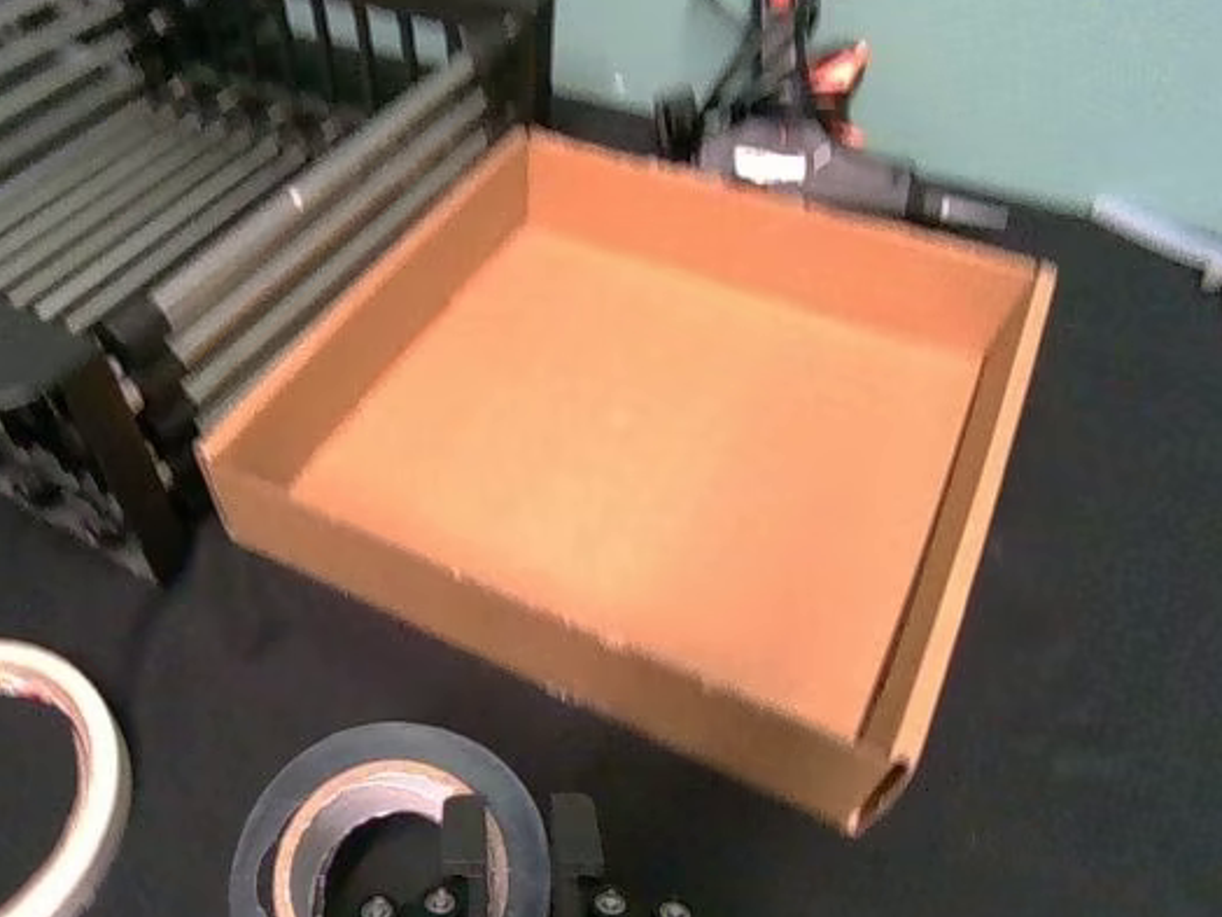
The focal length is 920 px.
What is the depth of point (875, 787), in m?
0.209
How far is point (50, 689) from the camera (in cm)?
25.0
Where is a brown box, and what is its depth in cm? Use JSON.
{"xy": [654, 430], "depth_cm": 31.1}
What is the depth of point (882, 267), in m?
0.325
